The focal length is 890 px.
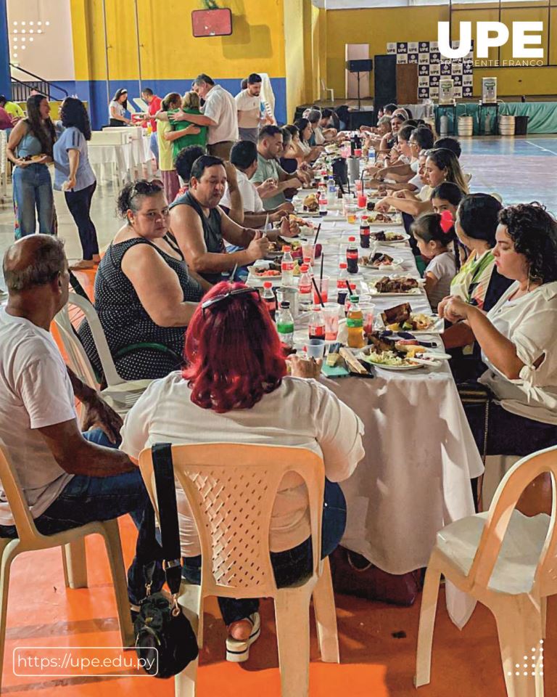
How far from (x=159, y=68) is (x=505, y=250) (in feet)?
40.8

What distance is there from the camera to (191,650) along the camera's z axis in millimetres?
1820

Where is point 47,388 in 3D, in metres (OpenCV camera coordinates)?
(-0.53, 0.09, 2.06)

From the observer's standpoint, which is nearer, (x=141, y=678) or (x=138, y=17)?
(x=141, y=678)

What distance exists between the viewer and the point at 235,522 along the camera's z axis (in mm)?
1841

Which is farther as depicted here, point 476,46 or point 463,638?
point 476,46

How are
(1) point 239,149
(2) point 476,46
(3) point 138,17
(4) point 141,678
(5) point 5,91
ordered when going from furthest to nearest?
(2) point 476,46 → (3) point 138,17 → (5) point 5,91 → (1) point 239,149 → (4) point 141,678

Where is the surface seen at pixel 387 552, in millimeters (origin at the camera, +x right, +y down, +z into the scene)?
(309, 578, 2521)

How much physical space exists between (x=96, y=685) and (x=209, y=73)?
42.3 ft

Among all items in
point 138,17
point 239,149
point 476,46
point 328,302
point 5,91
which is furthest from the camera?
point 476,46

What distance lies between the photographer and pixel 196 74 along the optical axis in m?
14.1

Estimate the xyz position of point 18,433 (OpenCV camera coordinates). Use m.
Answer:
(-0.62, 0.20, 2.13)

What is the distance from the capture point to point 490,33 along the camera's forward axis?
21.5 m

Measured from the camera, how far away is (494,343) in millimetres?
2613

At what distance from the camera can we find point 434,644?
2377 mm

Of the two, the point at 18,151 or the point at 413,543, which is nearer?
the point at 413,543

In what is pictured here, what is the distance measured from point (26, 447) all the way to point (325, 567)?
78 centimetres

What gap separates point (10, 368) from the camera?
2.06m

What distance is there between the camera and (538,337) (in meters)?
2.58

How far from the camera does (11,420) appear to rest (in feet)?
6.90

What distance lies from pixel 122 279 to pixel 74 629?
1255 millimetres

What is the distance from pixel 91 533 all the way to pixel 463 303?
1.28m

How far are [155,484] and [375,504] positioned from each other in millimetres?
962
